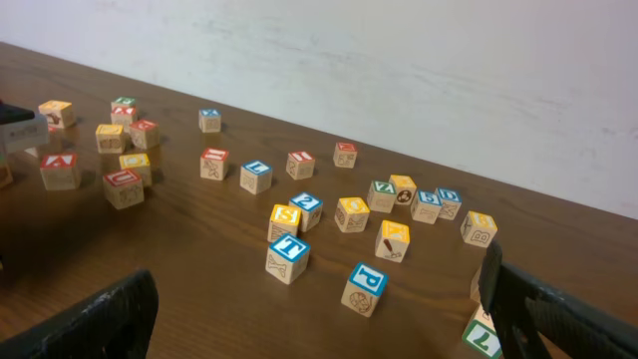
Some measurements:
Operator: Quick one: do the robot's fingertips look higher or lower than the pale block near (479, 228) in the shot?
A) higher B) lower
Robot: B) lower
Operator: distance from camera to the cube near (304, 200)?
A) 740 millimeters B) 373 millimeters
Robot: B) 373 millimeters
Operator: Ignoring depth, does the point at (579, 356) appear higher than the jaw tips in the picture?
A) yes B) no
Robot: B) no
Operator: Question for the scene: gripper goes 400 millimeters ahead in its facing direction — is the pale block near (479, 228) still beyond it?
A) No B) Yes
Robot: A) No
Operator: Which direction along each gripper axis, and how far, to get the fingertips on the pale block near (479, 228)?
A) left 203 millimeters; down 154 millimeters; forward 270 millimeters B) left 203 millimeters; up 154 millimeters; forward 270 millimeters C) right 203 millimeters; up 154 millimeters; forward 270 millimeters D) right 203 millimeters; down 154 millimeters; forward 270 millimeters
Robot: D) right 203 millimeters; down 154 millimeters; forward 270 millimeters
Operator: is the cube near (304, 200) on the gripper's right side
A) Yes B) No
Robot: B) No
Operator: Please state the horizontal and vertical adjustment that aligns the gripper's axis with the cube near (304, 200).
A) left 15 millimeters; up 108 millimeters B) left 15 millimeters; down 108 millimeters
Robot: B) left 15 millimeters; down 108 millimeters
